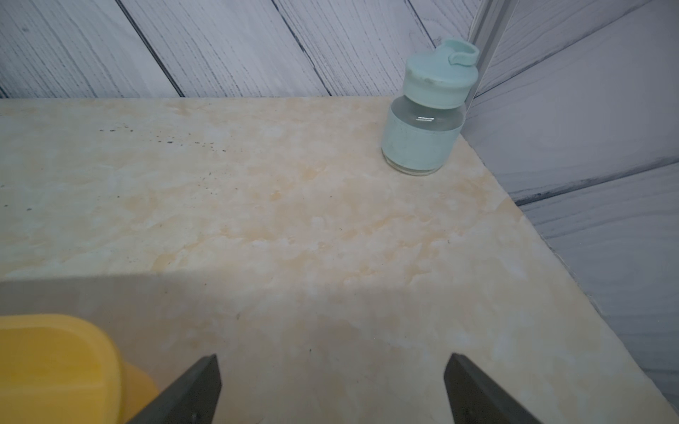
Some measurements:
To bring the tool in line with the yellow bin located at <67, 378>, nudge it left.
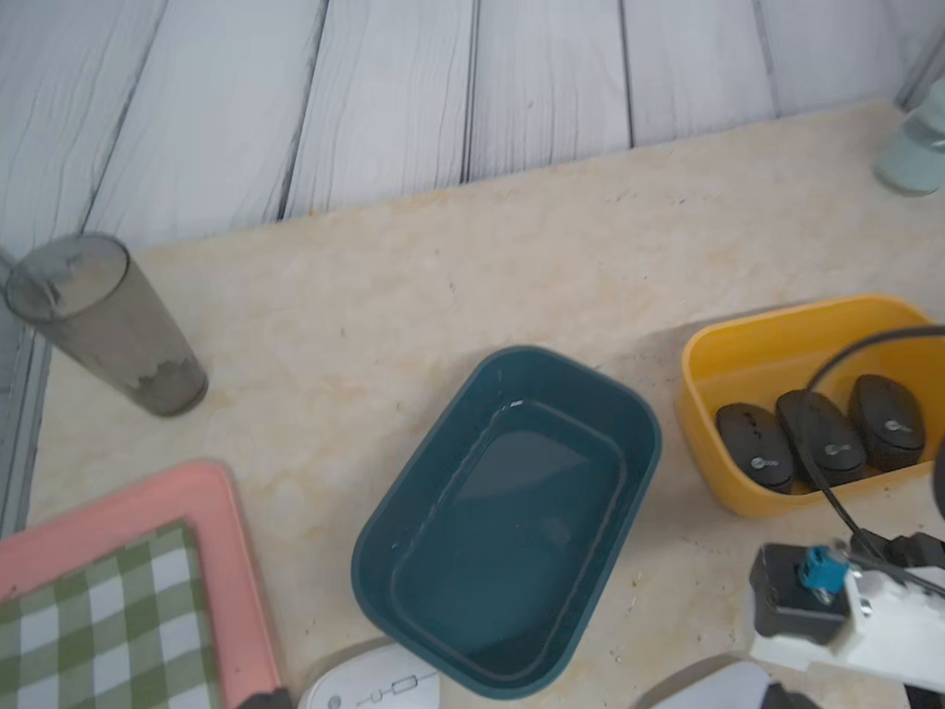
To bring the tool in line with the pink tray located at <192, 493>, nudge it left.
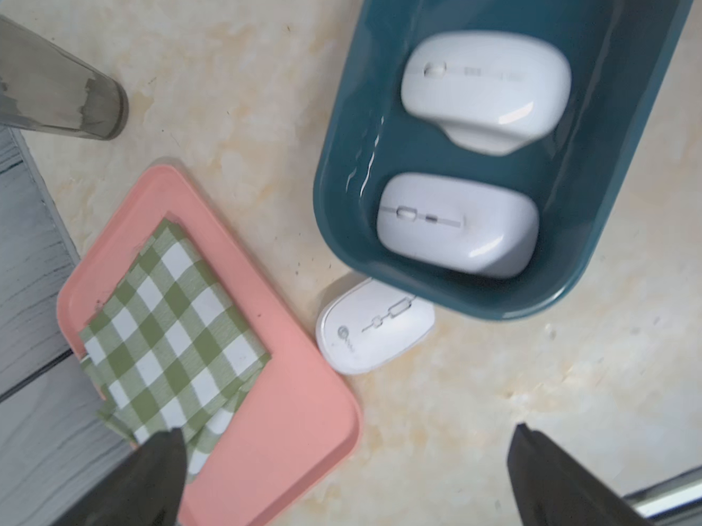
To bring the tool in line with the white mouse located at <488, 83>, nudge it right.
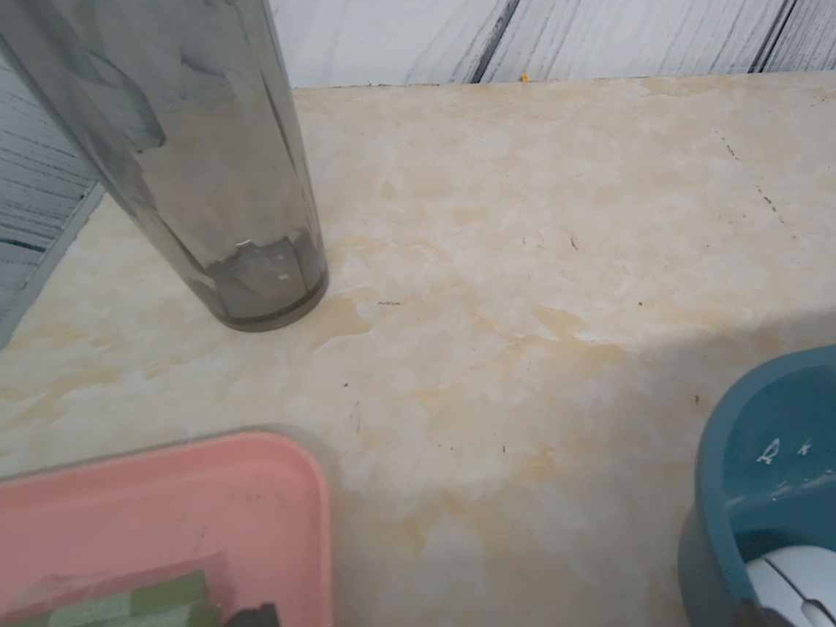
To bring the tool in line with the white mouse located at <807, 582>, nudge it right.
